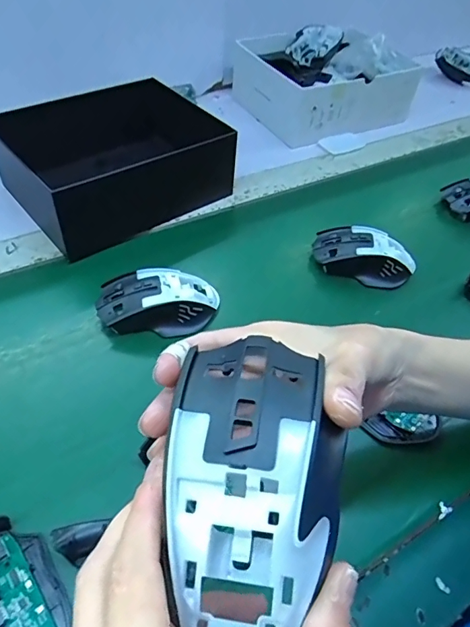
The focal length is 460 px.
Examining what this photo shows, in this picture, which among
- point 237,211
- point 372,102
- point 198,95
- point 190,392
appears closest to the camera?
point 190,392

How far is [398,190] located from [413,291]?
7.45 inches

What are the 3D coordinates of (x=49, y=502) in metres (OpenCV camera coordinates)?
(-0.134, 0.137, 0.329)

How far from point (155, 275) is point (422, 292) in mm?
296

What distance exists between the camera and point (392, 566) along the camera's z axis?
1.040ft

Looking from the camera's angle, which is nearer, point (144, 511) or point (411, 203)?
point (144, 511)

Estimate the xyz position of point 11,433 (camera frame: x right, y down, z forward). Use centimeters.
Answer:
(-19.0, 10.2, 38.8)

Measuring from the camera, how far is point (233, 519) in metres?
0.152

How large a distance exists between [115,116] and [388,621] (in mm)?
609

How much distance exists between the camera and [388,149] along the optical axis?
72.2cm

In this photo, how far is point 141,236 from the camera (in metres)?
0.531

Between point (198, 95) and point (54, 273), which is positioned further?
point (198, 95)

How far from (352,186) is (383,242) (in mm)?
152

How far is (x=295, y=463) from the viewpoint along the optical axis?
0.158 metres

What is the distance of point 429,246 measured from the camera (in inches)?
22.53

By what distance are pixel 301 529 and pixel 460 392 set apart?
0.183 m

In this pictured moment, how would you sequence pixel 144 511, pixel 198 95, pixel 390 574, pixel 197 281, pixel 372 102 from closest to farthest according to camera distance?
pixel 144 511 < pixel 390 574 < pixel 197 281 < pixel 372 102 < pixel 198 95

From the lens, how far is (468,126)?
79.2 cm

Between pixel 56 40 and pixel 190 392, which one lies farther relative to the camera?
pixel 56 40

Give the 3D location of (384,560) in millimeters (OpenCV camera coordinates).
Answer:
(108, 178, 326)

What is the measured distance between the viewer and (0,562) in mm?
292

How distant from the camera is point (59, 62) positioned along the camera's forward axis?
2.413ft

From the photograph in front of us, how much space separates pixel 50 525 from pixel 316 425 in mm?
240
